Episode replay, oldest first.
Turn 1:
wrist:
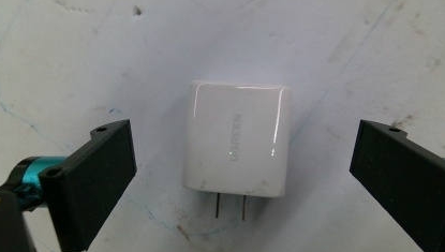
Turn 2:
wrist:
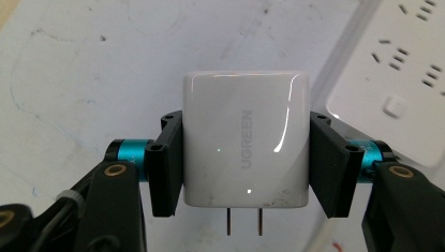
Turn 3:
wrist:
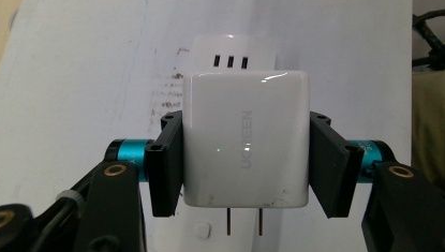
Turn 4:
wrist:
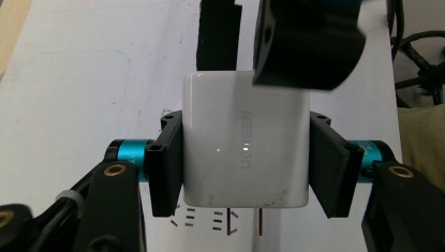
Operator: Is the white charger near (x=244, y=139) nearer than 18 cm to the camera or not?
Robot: Yes.
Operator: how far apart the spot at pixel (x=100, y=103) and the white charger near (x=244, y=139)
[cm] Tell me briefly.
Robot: It comes to 26.7 cm.
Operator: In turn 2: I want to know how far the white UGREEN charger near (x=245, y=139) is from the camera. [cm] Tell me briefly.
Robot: The depth is 9.2 cm.
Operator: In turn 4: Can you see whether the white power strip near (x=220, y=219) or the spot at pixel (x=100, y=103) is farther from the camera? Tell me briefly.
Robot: My answer is the spot at pixel (x=100, y=103).
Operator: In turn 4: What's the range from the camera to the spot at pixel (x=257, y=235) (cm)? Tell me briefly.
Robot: It's about 21.7 cm away.
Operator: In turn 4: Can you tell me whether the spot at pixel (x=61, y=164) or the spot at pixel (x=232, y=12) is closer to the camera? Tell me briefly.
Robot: The spot at pixel (x=232, y=12) is closer.
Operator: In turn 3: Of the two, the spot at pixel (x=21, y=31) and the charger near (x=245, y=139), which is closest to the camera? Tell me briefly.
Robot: The closer one is the charger near (x=245, y=139).
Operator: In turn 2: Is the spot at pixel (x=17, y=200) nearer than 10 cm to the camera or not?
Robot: No.
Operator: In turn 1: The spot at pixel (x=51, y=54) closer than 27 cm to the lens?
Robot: Yes.
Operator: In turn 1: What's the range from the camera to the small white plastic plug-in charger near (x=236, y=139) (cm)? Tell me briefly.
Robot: Maybe 9.4 cm.
